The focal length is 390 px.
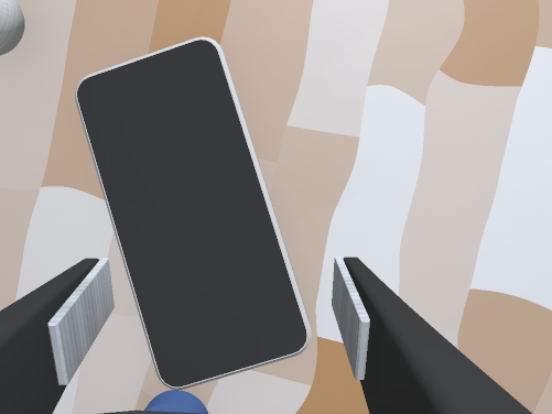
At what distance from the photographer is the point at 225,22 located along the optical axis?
0.569ft

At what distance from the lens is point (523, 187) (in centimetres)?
16.9

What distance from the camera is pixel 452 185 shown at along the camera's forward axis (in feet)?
0.560

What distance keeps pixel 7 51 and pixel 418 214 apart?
195 millimetres

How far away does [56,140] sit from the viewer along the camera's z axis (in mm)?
179

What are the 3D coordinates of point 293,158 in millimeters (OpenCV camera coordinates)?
(8, -22, 174)

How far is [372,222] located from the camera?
17.3 cm

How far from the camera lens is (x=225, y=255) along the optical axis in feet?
0.552

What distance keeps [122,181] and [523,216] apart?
174mm

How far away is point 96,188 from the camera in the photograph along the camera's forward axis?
0.586 feet

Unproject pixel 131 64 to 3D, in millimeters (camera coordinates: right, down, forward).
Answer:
(-63, -63, 168)

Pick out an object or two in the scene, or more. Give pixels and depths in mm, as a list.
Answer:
- phone (192,215): 168 mm

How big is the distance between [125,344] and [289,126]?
123 millimetres

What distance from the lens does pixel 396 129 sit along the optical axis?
0.561 ft
